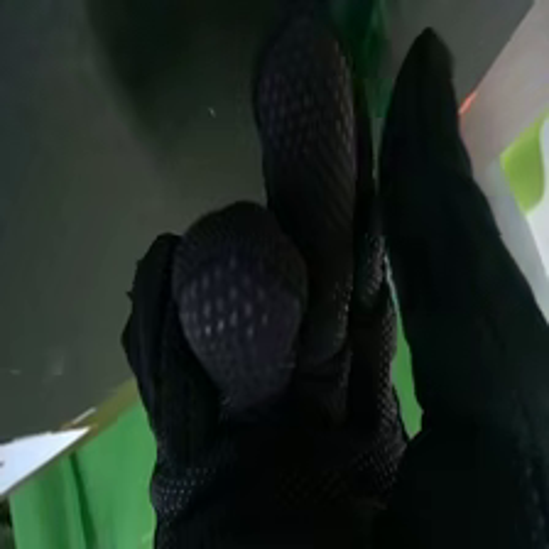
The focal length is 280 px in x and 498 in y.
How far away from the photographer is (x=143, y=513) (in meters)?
1.184

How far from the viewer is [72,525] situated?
1173mm

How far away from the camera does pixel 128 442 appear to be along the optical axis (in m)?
1.224

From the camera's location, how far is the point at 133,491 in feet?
3.920

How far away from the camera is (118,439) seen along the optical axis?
1225mm

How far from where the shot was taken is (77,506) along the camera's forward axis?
3.890 ft

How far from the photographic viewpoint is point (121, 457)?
1.215 metres

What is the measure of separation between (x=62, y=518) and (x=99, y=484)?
0.520ft

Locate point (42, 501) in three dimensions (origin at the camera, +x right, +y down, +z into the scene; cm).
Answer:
(-100.2, 55.0, 117.5)

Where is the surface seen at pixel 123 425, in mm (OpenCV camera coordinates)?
(-689, 385, 1234)

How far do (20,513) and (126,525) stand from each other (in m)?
0.431

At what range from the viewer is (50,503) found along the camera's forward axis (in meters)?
1.176

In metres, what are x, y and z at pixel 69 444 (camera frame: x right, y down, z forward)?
(-0.281, 0.131, 0.371)

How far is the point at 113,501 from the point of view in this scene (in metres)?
1.191
